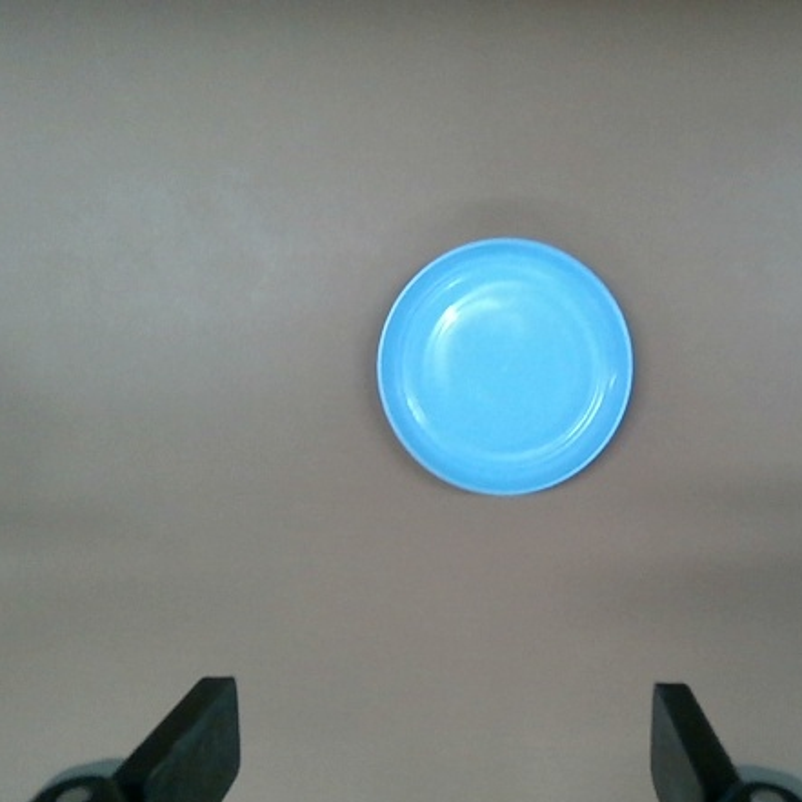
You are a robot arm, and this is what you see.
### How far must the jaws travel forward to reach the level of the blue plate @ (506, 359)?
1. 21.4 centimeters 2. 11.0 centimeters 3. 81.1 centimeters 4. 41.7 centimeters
4.

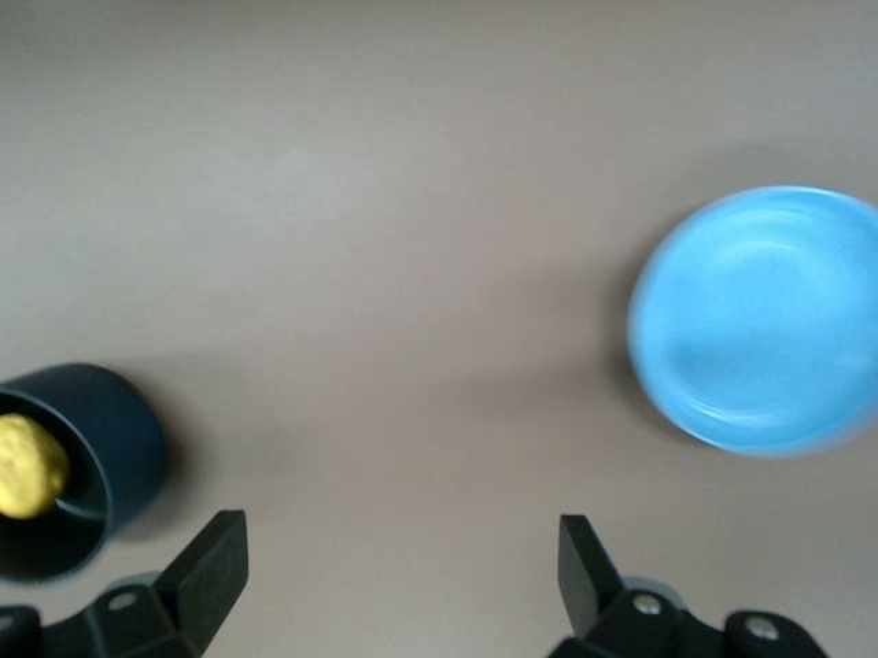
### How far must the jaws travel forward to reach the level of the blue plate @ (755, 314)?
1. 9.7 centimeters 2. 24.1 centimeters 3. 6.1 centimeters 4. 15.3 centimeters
2.

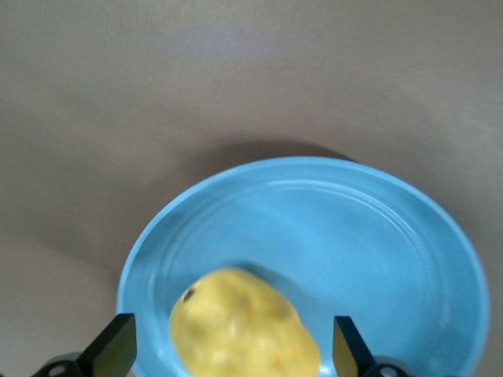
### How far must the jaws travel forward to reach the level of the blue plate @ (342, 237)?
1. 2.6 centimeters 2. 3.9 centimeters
1.

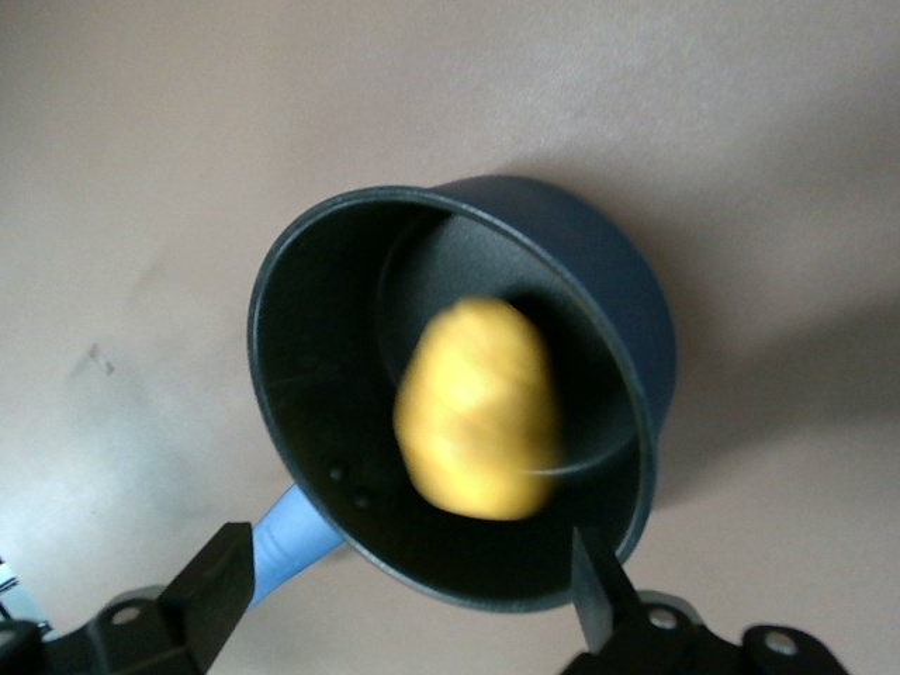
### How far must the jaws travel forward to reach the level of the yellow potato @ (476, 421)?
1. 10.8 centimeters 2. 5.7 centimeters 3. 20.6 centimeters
2.

